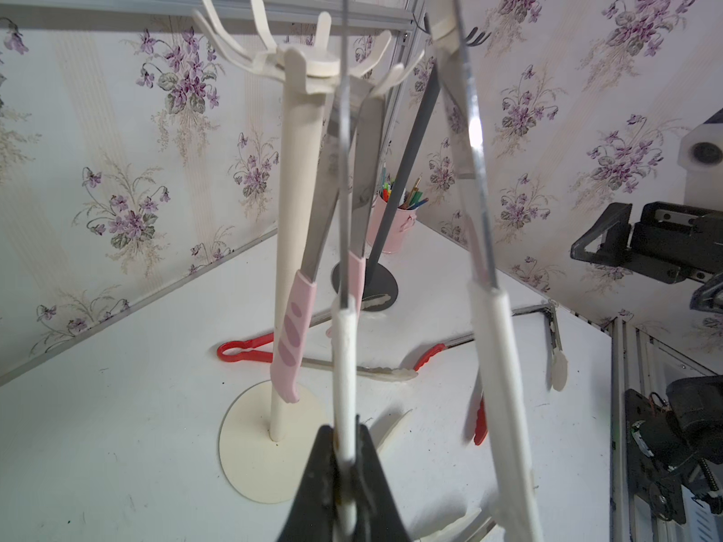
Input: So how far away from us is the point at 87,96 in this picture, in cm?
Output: 31.5
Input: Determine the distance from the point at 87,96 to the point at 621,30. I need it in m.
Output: 0.846
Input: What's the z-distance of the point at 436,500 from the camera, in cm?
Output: 39.7
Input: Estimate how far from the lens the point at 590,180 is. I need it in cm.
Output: 69.5
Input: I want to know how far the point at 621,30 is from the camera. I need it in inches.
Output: 22.6
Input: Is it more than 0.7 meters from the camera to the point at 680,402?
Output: no
